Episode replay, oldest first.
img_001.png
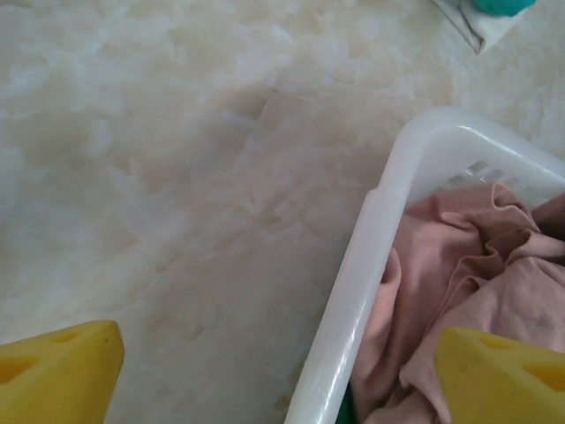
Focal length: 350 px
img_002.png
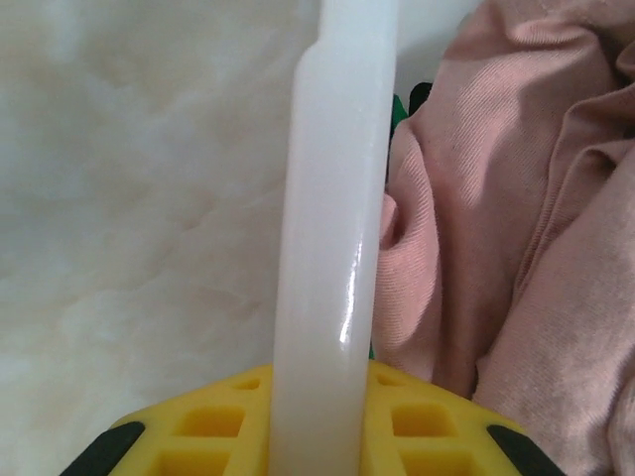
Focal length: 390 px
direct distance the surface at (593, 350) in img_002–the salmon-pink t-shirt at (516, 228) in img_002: 39 millimetres.
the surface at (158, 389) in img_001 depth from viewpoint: 198 millimetres.
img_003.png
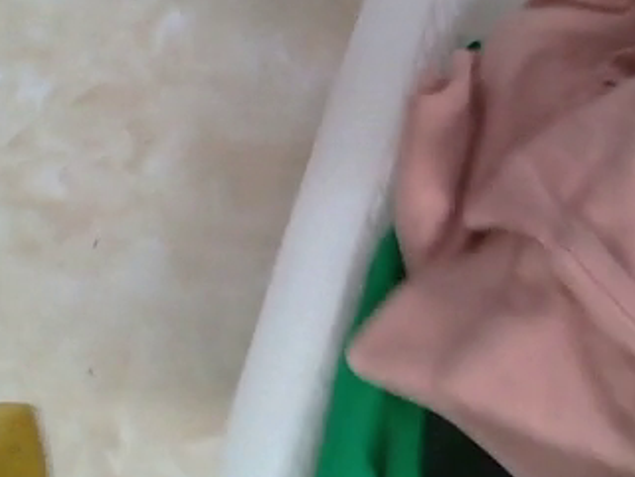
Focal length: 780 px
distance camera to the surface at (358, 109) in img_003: 198 millimetres.
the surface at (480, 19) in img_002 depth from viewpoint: 122 millimetres.
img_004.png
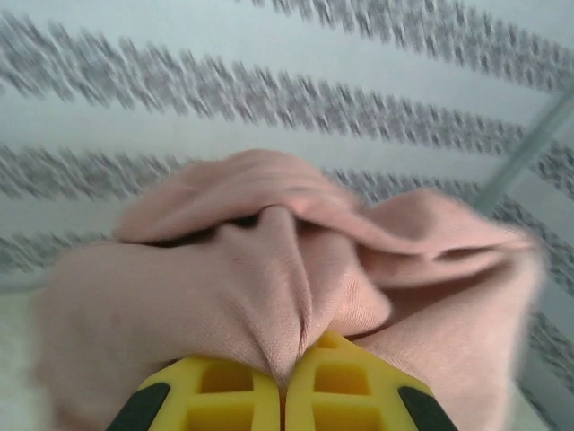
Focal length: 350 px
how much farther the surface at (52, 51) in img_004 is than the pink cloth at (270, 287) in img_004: 261 millimetres.
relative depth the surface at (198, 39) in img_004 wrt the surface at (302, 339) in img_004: 302 millimetres.
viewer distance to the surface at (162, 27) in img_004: 355 millimetres.
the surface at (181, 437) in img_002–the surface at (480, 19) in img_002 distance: 139 millimetres.
